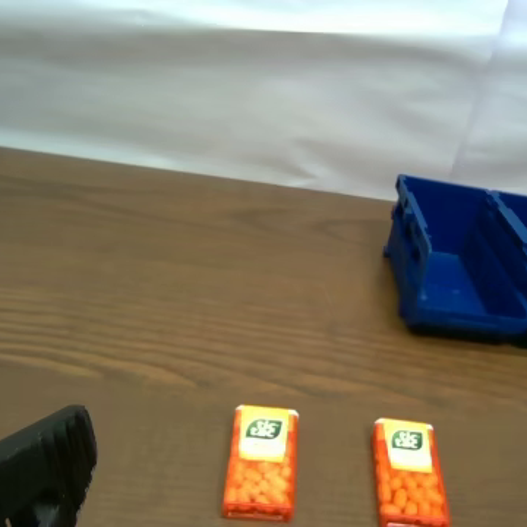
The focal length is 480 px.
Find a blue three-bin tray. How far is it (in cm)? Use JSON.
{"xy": [510, 271], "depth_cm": 41.5}
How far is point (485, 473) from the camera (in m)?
0.29
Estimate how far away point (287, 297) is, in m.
0.41
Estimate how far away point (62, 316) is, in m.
0.35
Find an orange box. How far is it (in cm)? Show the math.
Position in the image: (262, 453)
Endpoints: (229, 461), (295, 465)
Apparent size = √((295 − 229)² + (465 − 461)²) = 66 px
Actual size ≈ 3.7 cm
Distance = focal length × actual size ÷ apparent size = 480 × 3.7 ÷ 66 = 26.9 cm
